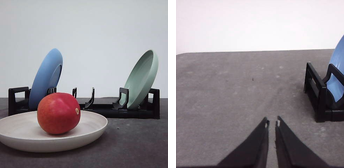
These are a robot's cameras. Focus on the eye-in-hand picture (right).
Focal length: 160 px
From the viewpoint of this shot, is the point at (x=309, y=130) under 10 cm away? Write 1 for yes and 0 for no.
0
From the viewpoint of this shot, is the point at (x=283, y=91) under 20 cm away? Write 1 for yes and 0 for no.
0
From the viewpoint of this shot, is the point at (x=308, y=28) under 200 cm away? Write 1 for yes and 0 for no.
1
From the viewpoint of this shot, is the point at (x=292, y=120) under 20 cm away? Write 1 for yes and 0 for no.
0
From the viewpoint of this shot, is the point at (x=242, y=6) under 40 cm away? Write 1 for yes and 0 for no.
0
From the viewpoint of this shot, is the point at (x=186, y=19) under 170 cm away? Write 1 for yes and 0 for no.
1
